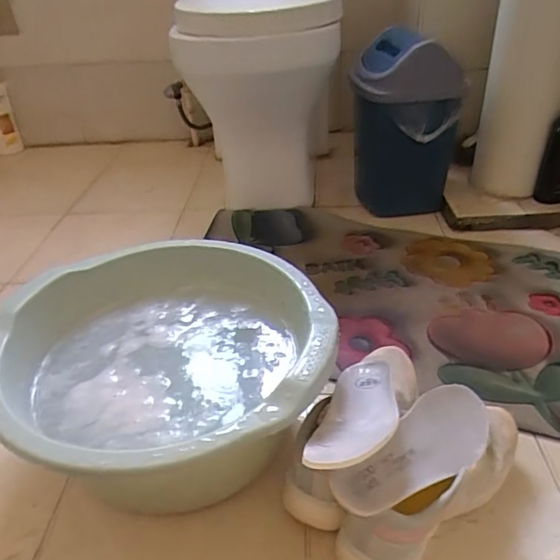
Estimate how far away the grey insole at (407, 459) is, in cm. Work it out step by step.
Endpoints: (350, 513), (481, 399)
True span ≈ 18.2 cm
Span in the image = √((481 - 350)² + (513 - 399)²) = 174 px
Focal length ≈ 510 px
Depth = focal length · true span / span in the image = 510 · 18.2 / 174 = 53.3 cm
